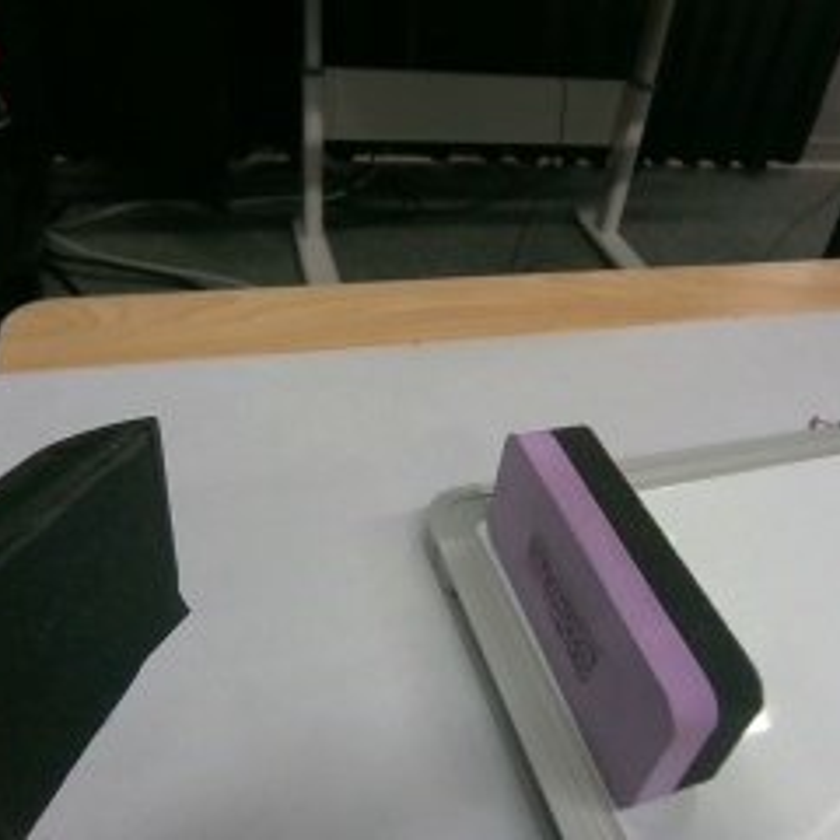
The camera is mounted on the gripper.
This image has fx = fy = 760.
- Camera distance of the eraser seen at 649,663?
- The depth is 18.7 cm.
